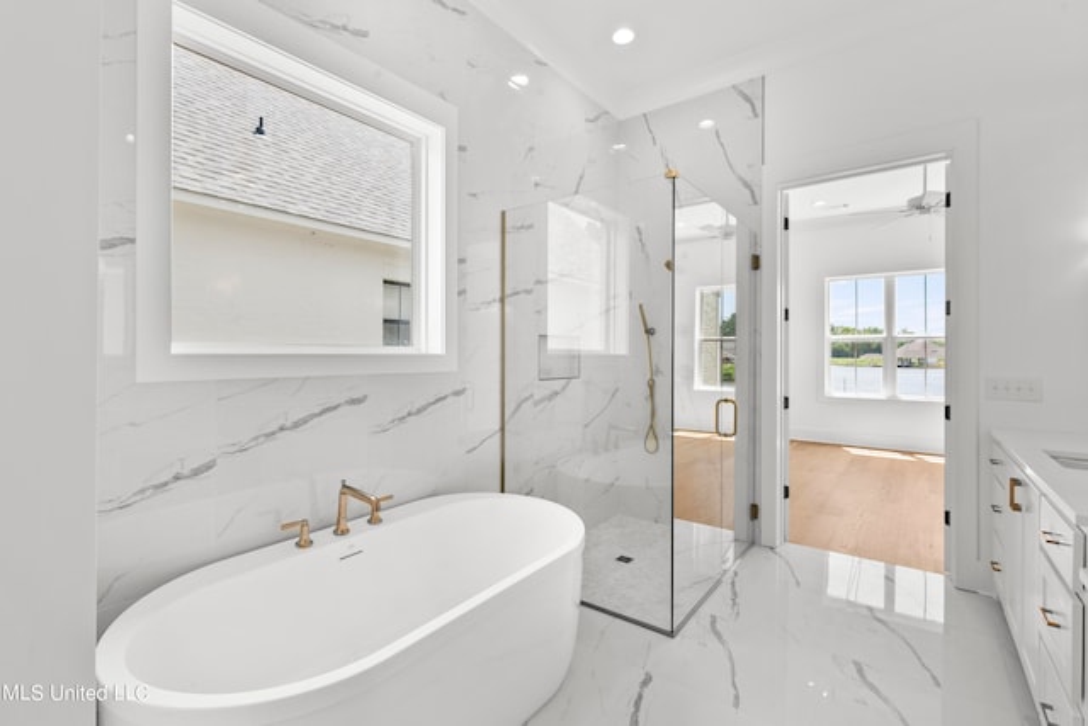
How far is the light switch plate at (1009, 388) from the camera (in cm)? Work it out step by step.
Endpoints: (984, 387), (1043, 391)
True span ≈ 28.8 cm
Span in the image = √((1043 − 984)² + (391 − 387)²) = 59 px
Focal length ≈ 500 px
Depth = focal length × true span ÷ span in the image = 500 × 28.8 ÷ 59 = 244.1 cm
